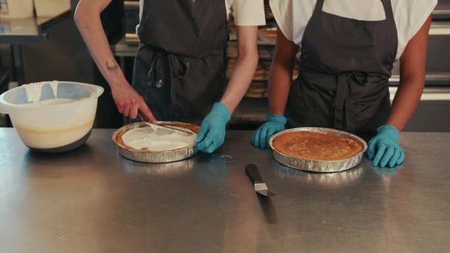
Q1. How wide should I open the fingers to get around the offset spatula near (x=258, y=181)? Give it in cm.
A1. 2.5 cm.

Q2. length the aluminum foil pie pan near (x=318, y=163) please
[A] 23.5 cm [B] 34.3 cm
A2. [A] 23.5 cm

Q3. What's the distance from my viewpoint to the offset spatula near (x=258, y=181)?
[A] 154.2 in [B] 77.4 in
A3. [B] 77.4 in

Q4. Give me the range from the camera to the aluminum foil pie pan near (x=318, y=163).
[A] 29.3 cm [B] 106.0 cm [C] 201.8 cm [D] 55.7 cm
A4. [C] 201.8 cm

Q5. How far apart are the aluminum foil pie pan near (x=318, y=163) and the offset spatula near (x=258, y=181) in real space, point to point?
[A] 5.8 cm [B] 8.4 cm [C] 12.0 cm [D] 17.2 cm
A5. [D] 17.2 cm

